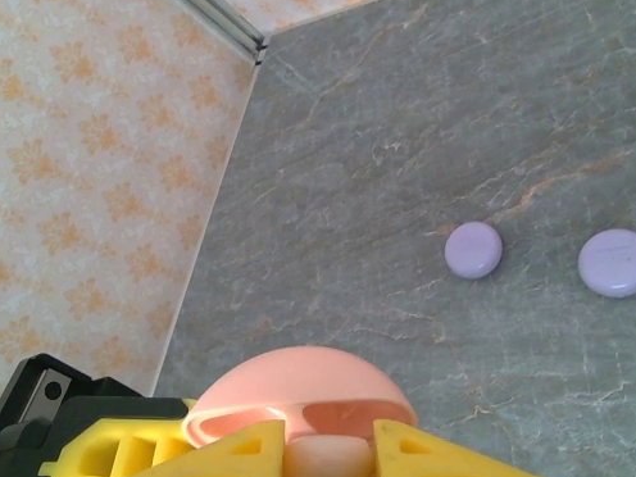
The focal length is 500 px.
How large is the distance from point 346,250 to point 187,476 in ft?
1.541

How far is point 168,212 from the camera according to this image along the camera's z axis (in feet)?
2.544

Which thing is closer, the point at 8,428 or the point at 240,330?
the point at 8,428

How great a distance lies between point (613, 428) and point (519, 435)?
0.208ft

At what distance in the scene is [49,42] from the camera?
0.648 meters

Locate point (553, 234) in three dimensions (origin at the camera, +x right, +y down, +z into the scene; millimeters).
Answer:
(189, -4, 397)

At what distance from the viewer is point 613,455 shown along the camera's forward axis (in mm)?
319

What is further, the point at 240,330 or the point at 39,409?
the point at 240,330

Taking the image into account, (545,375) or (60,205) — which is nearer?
(545,375)

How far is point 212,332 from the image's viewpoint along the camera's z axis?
0.637 metres

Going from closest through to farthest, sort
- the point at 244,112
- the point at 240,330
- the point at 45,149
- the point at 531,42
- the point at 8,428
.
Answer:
the point at 8,428, the point at 531,42, the point at 240,330, the point at 45,149, the point at 244,112

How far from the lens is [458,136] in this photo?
0.492 metres

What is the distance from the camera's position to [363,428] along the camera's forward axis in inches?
3.91

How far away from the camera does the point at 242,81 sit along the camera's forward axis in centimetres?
86.6

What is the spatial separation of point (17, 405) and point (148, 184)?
0.628 metres

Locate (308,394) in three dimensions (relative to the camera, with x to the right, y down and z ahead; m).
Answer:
(-0.002, 0.031, 0.098)

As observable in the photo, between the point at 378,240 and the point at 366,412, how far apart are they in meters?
0.418

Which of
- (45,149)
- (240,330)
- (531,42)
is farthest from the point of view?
(45,149)

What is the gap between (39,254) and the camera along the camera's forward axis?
2.120 ft

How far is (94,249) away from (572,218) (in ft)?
1.954

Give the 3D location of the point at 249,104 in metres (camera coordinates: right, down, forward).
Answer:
(-0.103, -0.202, 0.767)

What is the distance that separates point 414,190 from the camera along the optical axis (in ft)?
1.653

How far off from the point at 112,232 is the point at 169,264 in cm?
10.3
